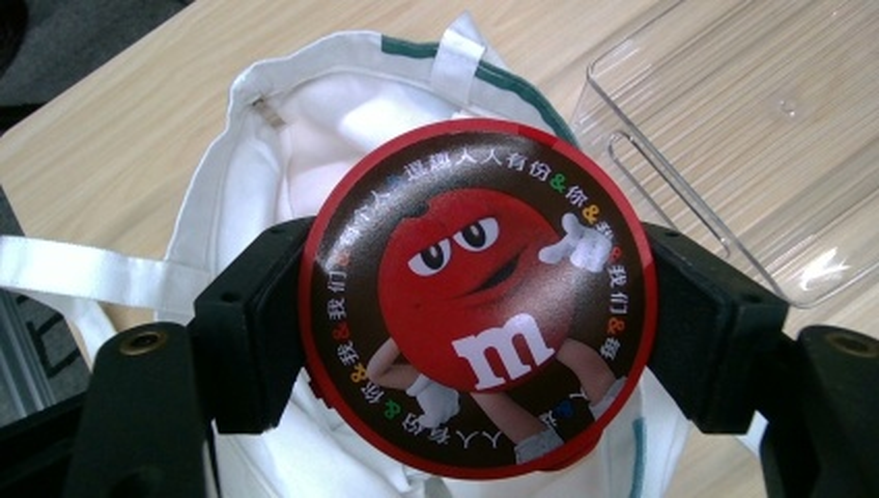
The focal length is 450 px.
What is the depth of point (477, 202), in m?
0.07
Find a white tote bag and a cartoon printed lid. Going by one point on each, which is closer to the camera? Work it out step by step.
White tote bag: pixel (328, 100), depth ≈ 27.8 cm
Cartoon printed lid: pixel (477, 281), depth ≈ 7.2 cm
Depths: 7.2 < 27.8
Closer: cartoon printed lid
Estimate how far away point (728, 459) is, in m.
0.27
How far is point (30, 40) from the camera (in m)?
1.16
